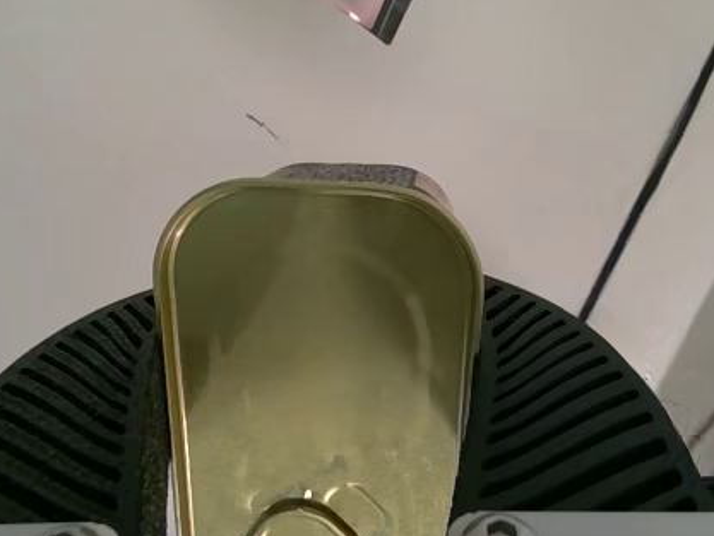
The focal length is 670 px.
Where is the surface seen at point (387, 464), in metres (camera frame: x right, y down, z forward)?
(0.006, 0.035, 0.118)

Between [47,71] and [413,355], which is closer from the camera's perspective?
[413,355]

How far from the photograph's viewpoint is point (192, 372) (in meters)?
0.116

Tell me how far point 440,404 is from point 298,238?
0.123ft

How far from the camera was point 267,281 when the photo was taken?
0.368 ft

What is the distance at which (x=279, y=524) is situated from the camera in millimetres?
122

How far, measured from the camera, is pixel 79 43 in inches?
10.52

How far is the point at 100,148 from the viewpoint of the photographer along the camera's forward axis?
0.287 metres

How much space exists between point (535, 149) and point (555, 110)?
0.032 m

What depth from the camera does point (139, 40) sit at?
28.1 cm

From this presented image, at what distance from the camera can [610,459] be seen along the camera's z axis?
83mm

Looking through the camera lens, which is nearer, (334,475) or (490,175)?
(334,475)

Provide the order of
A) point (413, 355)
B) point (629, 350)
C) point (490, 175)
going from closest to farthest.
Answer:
1. point (413, 355)
2. point (490, 175)
3. point (629, 350)

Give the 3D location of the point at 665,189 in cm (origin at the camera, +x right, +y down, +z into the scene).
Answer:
(30.1, -7.7, 64.5)

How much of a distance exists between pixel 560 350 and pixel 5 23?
9.41 inches

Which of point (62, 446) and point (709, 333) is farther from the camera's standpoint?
point (709, 333)

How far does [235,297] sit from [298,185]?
22mm

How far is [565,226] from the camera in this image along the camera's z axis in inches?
21.72

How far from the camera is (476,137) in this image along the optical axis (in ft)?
1.442

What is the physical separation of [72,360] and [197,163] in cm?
22.5

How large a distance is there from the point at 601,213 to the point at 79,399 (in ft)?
1.804

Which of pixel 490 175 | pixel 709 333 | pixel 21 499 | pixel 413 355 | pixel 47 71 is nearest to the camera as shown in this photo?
pixel 21 499

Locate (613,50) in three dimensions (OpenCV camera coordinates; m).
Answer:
(0.194, -0.164, 0.503)
